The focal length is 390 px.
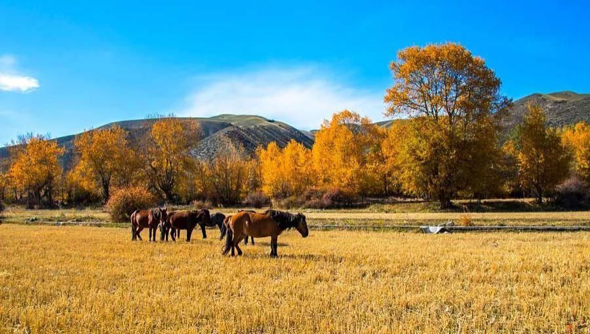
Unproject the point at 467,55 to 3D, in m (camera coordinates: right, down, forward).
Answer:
(16.67, -10.79, 37.19)

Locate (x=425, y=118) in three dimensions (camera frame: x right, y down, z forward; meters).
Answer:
(13.29, -4.96, 39.16)

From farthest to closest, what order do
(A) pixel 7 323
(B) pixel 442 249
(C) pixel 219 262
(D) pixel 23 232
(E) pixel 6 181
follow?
(E) pixel 6 181 → (D) pixel 23 232 → (B) pixel 442 249 → (C) pixel 219 262 → (A) pixel 7 323

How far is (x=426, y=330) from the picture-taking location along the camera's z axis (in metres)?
5.87

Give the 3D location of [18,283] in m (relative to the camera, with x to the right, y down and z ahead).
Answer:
(-6.62, 2.80, 9.23)

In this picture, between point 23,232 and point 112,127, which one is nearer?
point 23,232

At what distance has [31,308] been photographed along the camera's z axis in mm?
7051

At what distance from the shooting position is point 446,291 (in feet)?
26.6

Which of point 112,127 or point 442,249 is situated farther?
point 112,127

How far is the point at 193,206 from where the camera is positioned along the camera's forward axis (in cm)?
5100

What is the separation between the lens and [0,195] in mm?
76000

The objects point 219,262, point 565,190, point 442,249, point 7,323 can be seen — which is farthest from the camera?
point 565,190

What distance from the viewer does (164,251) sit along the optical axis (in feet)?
47.1

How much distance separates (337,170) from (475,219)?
2625cm

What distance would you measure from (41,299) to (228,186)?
5411cm

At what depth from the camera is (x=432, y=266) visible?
10.8 metres

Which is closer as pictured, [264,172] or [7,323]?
[7,323]

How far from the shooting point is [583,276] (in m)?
9.30

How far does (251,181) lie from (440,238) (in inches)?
2045

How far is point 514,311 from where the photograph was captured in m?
6.85

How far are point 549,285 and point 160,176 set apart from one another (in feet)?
189

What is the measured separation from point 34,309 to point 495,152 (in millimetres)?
40903

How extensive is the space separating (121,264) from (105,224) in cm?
1895
